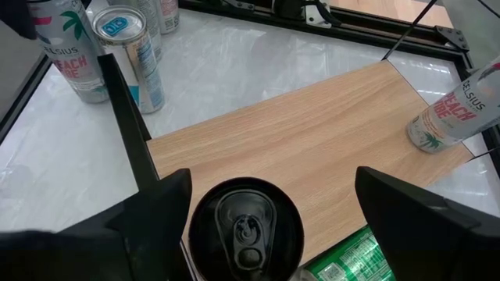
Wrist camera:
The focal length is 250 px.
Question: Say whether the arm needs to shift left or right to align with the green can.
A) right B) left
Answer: A) right

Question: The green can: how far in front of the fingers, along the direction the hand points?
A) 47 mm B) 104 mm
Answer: B) 104 mm

